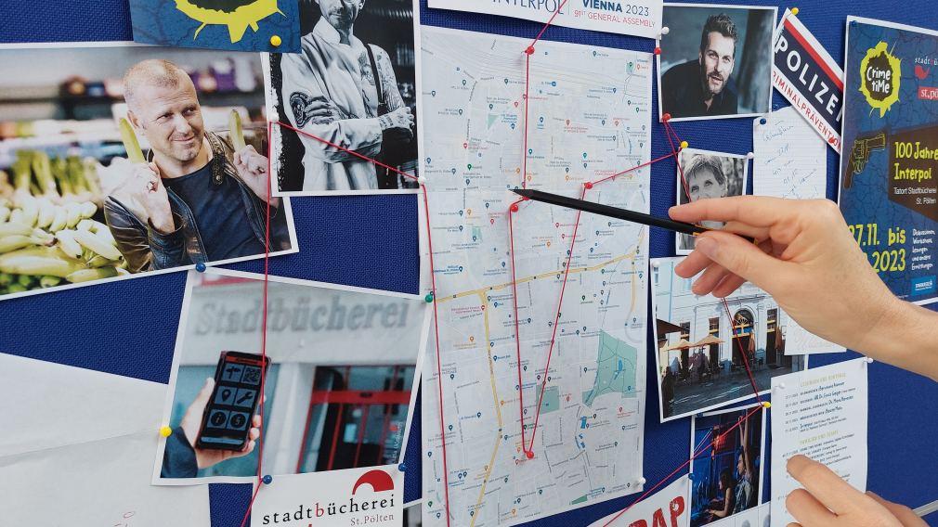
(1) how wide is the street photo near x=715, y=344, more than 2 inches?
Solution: yep
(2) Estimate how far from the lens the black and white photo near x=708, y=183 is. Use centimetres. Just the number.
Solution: 73.5
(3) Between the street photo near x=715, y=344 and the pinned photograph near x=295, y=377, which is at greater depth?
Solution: street photo
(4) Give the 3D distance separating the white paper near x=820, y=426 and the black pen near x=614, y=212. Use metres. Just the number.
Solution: 0.418
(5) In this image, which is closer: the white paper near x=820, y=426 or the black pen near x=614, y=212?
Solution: black pen
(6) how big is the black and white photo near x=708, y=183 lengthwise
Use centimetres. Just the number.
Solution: 9.5
